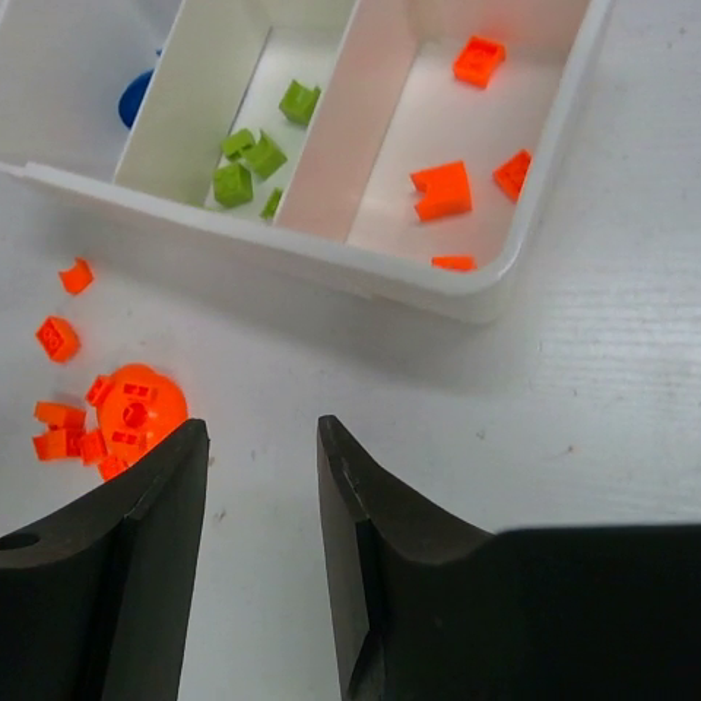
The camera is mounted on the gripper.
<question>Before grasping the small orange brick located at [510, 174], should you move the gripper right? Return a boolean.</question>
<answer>true</answer>
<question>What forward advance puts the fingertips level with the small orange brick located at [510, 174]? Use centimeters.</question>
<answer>Around 12.7 cm to go.</answer>
